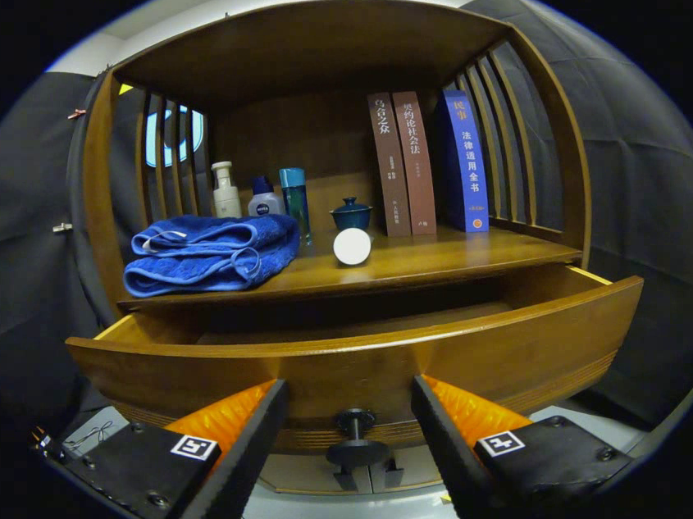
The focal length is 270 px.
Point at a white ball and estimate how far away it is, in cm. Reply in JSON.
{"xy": [352, 246], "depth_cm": 25.5}
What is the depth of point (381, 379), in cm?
13.4
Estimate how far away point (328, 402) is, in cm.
13.8
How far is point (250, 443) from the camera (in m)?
0.076
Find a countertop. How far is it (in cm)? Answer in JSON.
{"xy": [440, 257], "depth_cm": 25.9}
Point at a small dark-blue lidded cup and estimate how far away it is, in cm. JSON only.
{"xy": [351, 213], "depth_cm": 42.5}
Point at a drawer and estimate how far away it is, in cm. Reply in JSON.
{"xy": [358, 355], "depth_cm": 13.0}
